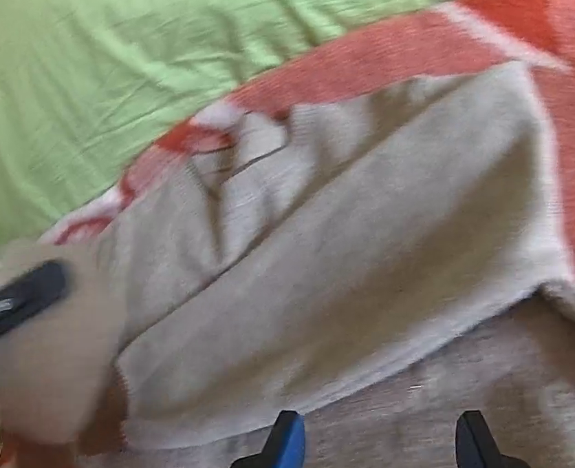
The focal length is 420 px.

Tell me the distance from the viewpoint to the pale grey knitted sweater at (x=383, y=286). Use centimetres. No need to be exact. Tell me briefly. About 23 cm from the camera.
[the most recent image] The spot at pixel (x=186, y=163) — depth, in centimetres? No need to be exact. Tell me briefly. Around 44 cm.
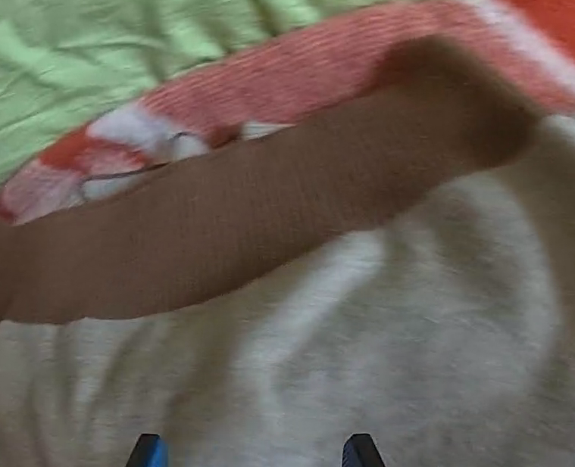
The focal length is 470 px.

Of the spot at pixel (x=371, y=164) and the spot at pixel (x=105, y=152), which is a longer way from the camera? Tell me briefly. I'd go with the spot at pixel (x=105, y=152).
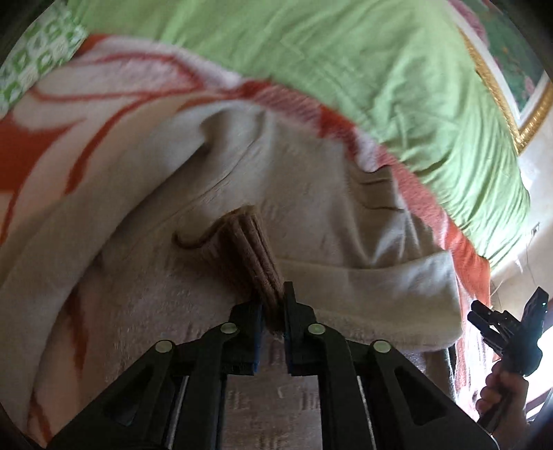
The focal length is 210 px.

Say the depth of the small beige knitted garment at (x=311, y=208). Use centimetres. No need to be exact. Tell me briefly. 19 cm.
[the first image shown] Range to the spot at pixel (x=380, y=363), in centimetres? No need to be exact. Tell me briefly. It's roughly 20 cm from the lens.
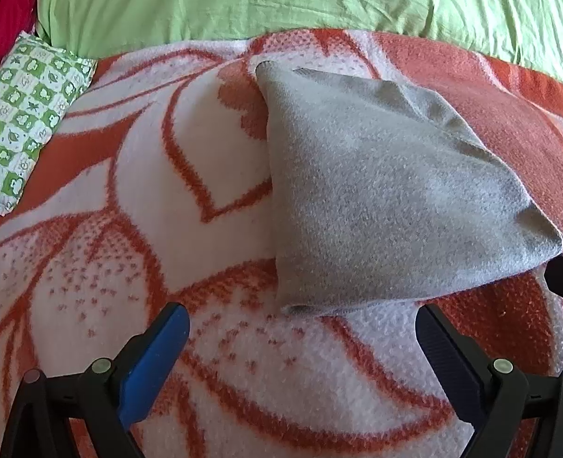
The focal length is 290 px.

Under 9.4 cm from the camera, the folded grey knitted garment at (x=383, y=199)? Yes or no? no
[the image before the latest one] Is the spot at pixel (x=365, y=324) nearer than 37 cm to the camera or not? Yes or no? yes
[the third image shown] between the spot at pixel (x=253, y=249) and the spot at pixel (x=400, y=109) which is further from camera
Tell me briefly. That's the spot at pixel (x=400, y=109).
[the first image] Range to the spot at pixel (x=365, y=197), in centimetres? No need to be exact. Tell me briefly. That's 26 cm.
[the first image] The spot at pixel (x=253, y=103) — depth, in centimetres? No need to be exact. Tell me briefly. The spot at pixel (x=253, y=103) sits about 39 cm away.
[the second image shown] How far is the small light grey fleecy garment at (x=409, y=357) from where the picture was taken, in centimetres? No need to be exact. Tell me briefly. 15 cm, roughly.
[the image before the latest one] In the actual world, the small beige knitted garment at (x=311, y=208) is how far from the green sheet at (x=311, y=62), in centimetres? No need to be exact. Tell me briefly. 18 cm
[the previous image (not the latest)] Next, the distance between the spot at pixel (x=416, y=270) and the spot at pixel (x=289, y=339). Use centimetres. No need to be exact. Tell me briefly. Approximately 23 cm.
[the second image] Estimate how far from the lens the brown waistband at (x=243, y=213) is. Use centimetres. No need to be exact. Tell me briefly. Roughly 23 cm from the viewpoint.
